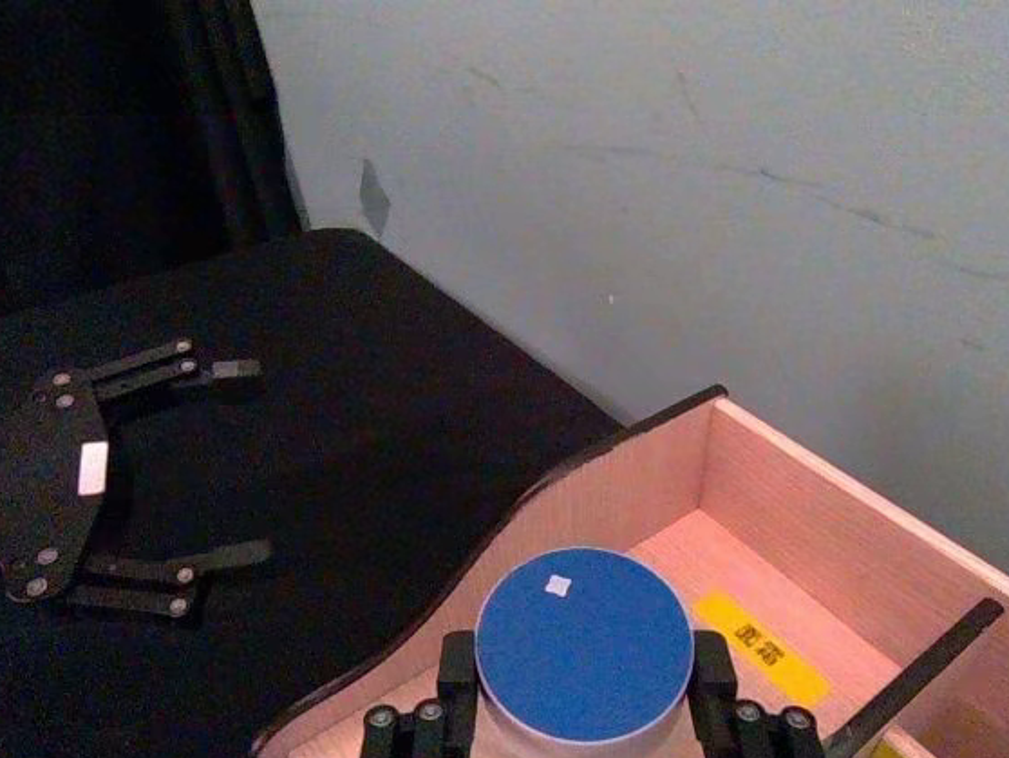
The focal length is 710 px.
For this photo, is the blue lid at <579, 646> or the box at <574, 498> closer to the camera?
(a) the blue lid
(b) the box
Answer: (a) the blue lid
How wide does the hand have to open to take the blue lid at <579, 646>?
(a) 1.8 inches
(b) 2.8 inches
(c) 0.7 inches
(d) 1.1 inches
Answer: (a) 1.8 inches
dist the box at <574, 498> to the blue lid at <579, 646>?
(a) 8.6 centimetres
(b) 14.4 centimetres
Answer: (a) 8.6 centimetres
